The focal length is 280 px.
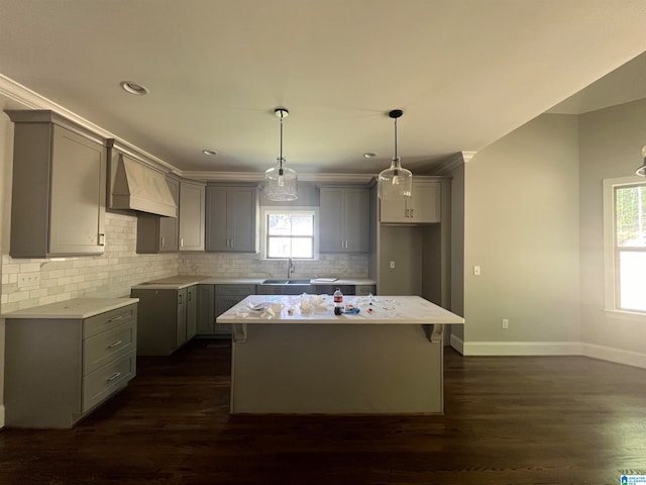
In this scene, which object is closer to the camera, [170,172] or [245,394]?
[245,394]

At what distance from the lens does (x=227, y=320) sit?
6.85ft

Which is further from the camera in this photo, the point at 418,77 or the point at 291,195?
the point at 291,195

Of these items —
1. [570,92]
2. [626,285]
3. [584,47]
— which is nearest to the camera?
[584,47]

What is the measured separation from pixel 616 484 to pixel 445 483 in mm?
1024

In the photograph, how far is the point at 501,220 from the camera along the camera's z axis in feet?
12.0

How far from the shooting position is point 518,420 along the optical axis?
2.30 meters

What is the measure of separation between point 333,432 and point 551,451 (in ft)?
5.03

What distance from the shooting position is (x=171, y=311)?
3650 mm

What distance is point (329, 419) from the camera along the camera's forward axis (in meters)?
2.30

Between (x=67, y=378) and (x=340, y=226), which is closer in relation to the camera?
(x=67, y=378)

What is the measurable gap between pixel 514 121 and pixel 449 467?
9.58 feet

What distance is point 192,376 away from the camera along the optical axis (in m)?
3.07

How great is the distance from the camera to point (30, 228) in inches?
85.5

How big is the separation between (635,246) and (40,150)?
617cm

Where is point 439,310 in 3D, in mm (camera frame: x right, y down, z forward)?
(1008, 589, 2426)

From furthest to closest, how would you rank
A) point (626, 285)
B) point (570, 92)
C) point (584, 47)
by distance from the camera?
point (626, 285) → point (570, 92) → point (584, 47)

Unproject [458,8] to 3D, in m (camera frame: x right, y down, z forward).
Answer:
(0.67, -1.16, 1.39)

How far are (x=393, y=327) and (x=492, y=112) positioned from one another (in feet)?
6.87

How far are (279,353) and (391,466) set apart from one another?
1.11m

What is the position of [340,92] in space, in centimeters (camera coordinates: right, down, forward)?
(14, -115, 216)

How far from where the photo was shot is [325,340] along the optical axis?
7.88ft

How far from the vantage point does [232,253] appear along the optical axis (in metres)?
4.77
